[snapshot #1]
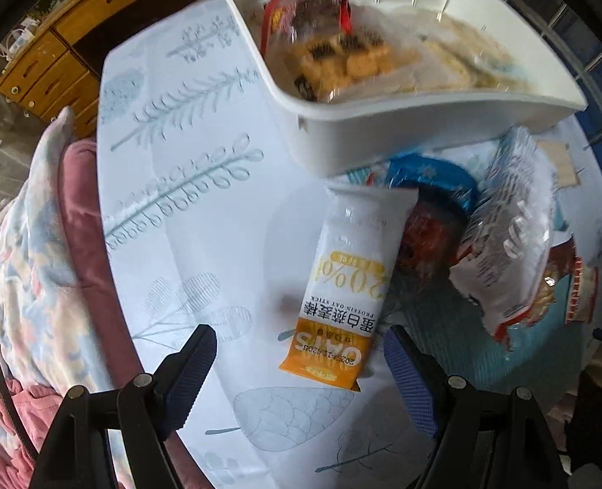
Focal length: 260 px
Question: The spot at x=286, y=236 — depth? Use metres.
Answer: The spot at x=286, y=236 sits 0.173 meters from the camera.

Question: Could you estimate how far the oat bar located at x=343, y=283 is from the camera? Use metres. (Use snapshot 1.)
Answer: The depth of the oat bar located at x=343, y=283 is 0.134 meters.

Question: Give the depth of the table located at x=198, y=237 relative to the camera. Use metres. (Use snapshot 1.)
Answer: The range from the camera to the table located at x=198, y=237 is 0.175 meters.

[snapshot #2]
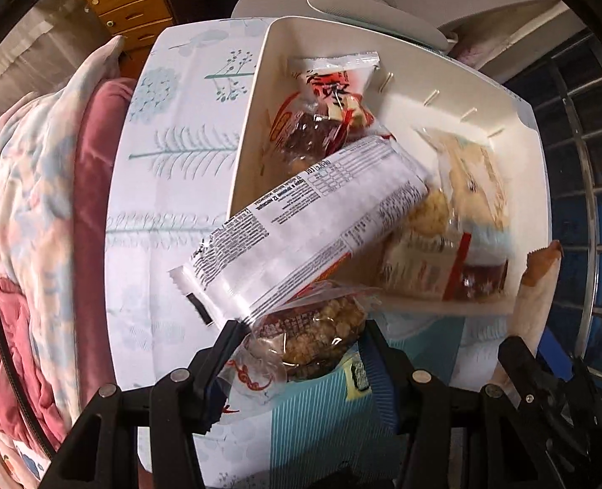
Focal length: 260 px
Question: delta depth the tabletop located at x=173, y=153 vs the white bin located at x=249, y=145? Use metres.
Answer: Taking the white bin located at x=249, y=145 as the reference, the tabletop located at x=173, y=153 is farther away by 0.069 meters.

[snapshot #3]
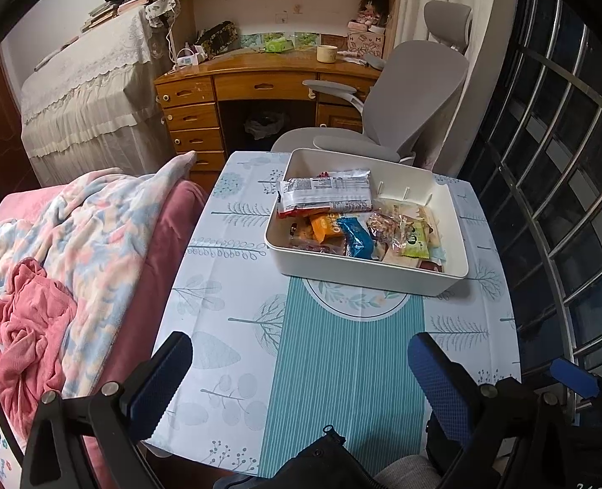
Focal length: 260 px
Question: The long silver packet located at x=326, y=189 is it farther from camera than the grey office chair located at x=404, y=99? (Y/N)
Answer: N

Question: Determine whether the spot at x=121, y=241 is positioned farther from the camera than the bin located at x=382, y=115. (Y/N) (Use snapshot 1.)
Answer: Y

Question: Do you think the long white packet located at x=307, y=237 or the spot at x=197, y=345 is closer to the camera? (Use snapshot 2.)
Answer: Between the long white packet located at x=307, y=237 and the spot at x=197, y=345, the one closer to the camera is the long white packet located at x=307, y=237.

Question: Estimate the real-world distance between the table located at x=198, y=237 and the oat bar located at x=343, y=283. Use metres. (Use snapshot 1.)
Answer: The real-world distance between the table located at x=198, y=237 and the oat bar located at x=343, y=283 is approximately 0.107 meters.

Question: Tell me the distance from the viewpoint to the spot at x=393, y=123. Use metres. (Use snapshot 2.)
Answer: Looking through the camera, the spot at x=393, y=123 is about 0.257 meters away.

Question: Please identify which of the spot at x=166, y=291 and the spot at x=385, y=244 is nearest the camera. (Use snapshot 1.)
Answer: Of the spot at x=166, y=291 and the spot at x=385, y=244, the shallower in depth is the spot at x=385, y=244.

